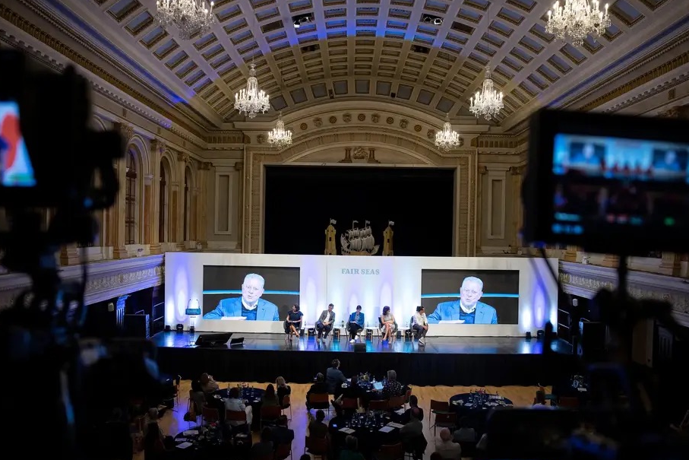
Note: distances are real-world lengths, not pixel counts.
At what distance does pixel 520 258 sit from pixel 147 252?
1237 centimetres

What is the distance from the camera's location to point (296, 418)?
466 inches

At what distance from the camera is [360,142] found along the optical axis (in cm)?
2312

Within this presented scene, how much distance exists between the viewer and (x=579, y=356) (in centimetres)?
251

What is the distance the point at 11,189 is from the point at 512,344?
16011 millimetres

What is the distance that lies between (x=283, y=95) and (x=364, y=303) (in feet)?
33.3

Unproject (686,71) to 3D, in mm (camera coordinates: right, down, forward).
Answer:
(7518, -3490, 11796)

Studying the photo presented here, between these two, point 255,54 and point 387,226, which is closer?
point 255,54

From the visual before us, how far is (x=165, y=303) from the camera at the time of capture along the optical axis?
17.3 metres

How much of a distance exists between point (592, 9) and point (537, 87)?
6.66 meters

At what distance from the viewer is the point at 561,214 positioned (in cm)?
206

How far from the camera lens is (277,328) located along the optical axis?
17173mm

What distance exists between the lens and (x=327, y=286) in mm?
17207

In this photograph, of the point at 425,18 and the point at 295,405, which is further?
the point at 425,18

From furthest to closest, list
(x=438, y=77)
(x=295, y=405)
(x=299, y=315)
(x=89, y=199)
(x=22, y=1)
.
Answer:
(x=438, y=77), (x=299, y=315), (x=295, y=405), (x=22, y=1), (x=89, y=199)

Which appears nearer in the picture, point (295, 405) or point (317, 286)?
point (295, 405)

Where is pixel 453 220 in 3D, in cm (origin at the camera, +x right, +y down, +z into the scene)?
(487, -40, 2352)

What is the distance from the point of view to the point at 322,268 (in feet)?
56.4

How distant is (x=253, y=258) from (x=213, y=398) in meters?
7.33

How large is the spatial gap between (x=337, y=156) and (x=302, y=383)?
11.4 metres

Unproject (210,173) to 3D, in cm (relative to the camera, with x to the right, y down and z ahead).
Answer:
(-585, -245, 2283)

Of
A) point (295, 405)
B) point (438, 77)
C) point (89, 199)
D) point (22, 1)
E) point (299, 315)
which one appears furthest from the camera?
point (438, 77)

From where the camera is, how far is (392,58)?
2044 centimetres
